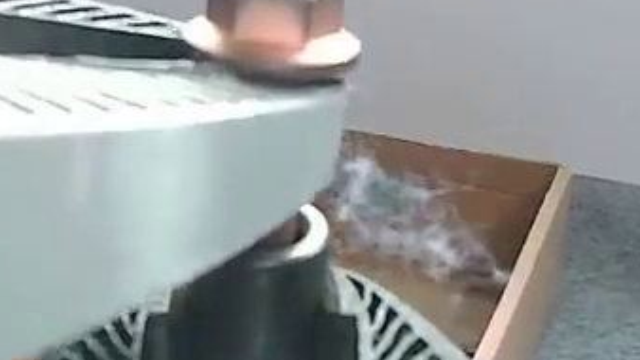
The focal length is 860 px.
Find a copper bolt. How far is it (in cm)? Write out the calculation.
Location: (271, 21)
Opposite edges: (207, 7), (347, 30)
Apparent span = √((347 - 207)² + (30 - 7)²) = 142 px
Actual span ≈ 1.6 cm
Depth = focal length × actual span / apparent span = 860 × 1.6 / 142 = 9.7 cm
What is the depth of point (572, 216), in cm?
44.8
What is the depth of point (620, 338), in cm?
36.1
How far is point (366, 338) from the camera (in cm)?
10.7
